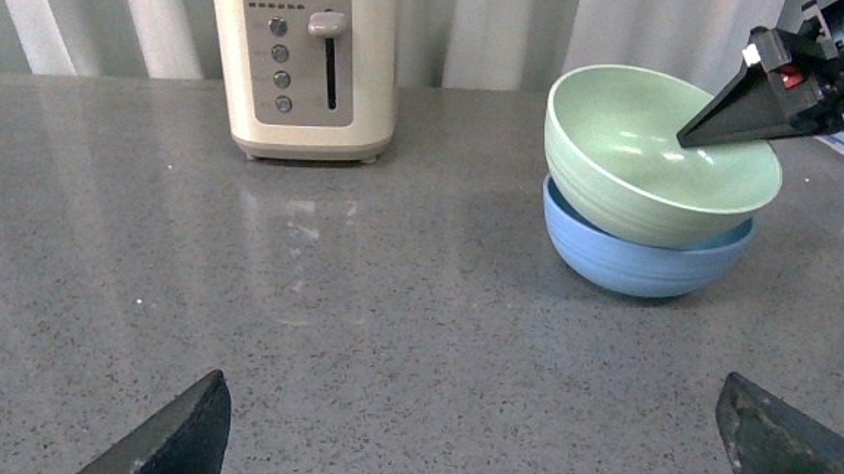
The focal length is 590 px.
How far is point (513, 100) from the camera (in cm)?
75.1
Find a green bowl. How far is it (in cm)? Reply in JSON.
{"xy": [621, 195], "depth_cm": 31.0}
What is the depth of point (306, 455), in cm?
27.0
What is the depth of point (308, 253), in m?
0.418
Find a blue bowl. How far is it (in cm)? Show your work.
Pixel: (624, 267)
Edges: (547, 227), (732, 265)
Span in the image = √((732 − 547)² + (265 − 227)²) = 189 px
Physical span ≈ 11.1 cm
Distance = focal length × physical span / span in the image = 590 × 11.1 / 189 = 34.7 cm
